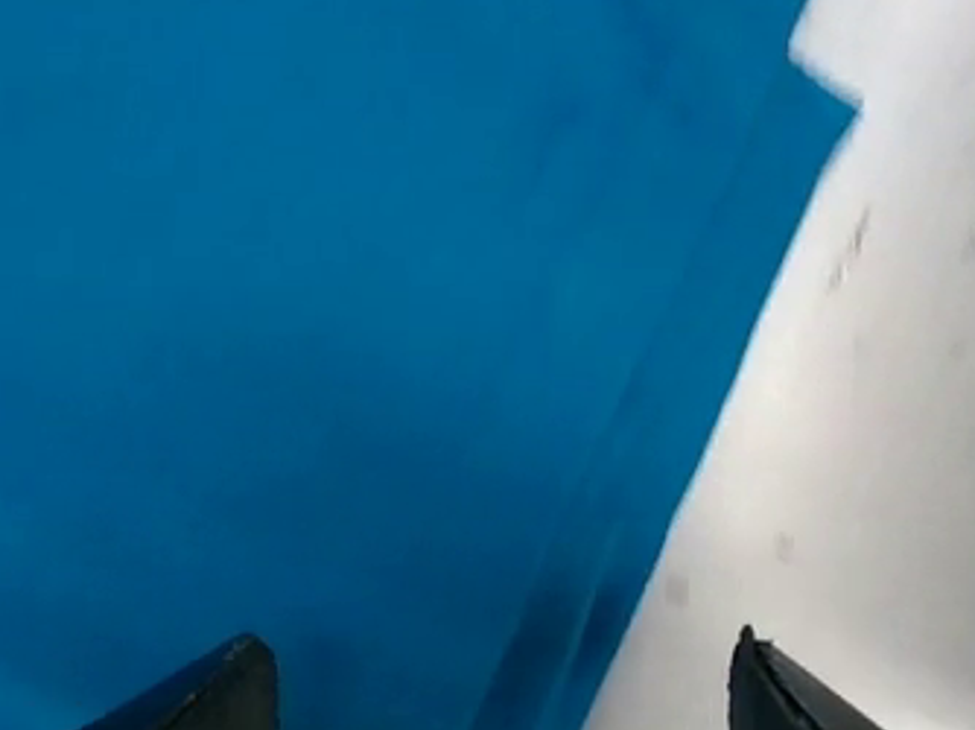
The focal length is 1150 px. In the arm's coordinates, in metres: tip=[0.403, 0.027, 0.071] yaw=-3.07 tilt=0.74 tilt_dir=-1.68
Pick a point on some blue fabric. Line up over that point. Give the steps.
Blue fabric: at (170, 235)
Going straight down, the gripper lands at: (464, 581)
Gap right in the picture ~ -0.048 m
Gap up in the picture ~ 0.059 m
Picture right, in the arm's axes = (cos(yaw), sin(yaw)) = (cos(-3.07), sin(-3.07)) = (-0.997, -0.072)
Picture up, in the arm's axes = (-sin(yaw), cos(yaw)) = (0.072, -0.997)
Move = gap right * picture right + gap up * picture up = -0.048 * (-0.997, -0.072) + 0.059 * (0.072, -0.997) = (0.052, -0.055) m
New position = tip + move = (0.403, 0.027) + (0.052, -0.055) = (0.455, -0.028) m
Distance to move = sqrt(0.052**2 + (-0.055)**2) = 0.076 m
Already lined up (within 0.02 m)? 0.076 >= 0.02, so no
